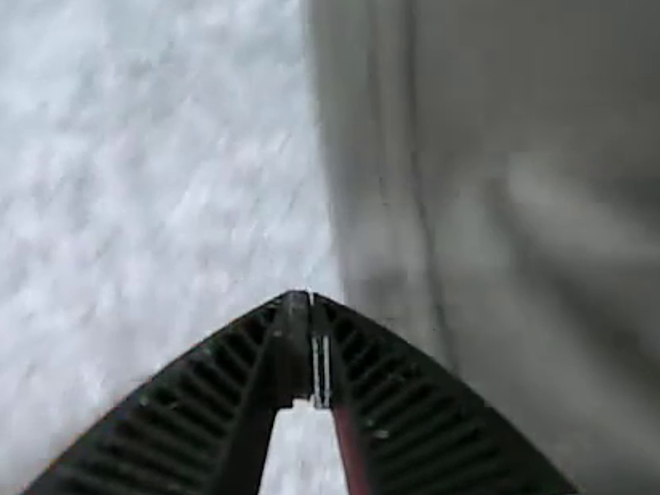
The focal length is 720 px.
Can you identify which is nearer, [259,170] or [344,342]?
[344,342]

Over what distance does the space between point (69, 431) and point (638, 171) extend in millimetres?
149

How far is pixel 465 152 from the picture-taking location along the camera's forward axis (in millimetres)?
150

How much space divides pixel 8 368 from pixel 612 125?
149 mm

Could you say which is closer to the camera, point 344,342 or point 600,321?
point 344,342

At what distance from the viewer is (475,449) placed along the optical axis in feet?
0.299

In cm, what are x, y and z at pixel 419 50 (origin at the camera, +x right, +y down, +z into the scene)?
(1.8, -3.9, 14.0)

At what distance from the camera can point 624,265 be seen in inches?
6.38

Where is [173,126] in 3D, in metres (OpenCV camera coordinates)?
(-0.032, -0.025, 0.148)

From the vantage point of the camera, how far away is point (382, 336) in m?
0.116

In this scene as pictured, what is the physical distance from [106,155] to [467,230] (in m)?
0.079

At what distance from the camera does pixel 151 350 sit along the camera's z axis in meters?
0.176

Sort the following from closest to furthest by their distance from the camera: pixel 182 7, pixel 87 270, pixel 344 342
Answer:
pixel 344 342 < pixel 182 7 < pixel 87 270

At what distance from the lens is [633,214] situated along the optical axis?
15.6 centimetres

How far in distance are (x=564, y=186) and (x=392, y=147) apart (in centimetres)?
3.8

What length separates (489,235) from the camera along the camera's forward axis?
0.159 m

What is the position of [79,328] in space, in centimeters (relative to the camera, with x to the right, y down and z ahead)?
(-5.9, 1.9, 17.3)

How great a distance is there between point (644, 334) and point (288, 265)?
84 millimetres

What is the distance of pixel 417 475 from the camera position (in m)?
0.088

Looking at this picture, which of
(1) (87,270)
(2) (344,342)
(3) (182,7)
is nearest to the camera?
(2) (344,342)

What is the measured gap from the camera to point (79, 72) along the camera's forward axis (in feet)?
0.468

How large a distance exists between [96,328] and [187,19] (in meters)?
0.077

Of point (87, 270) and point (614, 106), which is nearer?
point (614, 106)
